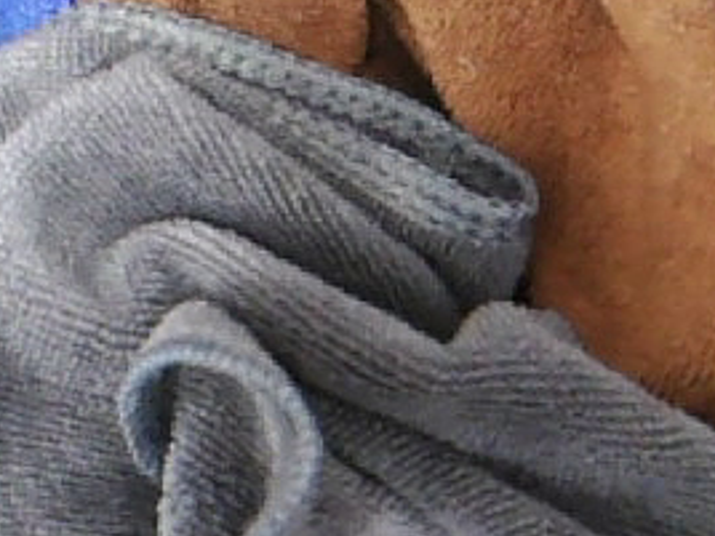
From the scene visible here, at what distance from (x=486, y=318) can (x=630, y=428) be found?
21 mm

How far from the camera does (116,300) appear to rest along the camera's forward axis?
6.56 inches

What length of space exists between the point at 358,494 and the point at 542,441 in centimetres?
2.4

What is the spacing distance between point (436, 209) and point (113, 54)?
48 millimetres

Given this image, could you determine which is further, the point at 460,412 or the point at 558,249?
the point at 558,249

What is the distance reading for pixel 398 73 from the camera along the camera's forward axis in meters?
0.197

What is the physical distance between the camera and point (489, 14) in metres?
0.185

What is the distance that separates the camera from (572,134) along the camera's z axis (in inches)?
7.24

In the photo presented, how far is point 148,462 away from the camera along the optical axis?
0.162 meters

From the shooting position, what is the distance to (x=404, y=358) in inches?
6.27

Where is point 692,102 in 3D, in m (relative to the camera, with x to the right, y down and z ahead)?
(0.041, -0.020, 0.167)

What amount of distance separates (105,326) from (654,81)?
7.7cm

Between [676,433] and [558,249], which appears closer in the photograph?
[676,433]

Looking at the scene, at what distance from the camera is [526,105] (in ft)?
0.603

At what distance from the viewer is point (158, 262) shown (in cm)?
16.8

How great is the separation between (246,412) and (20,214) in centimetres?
3.9

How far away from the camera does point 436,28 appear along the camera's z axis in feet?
0.611

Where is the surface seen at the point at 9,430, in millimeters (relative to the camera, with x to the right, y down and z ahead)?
(-45, 21, 166)

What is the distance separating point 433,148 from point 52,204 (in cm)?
5.4

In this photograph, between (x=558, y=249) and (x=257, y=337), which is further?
(x=558, y=249)

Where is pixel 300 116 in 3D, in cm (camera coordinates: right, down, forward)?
(-0.8, -2.1, 18.2)
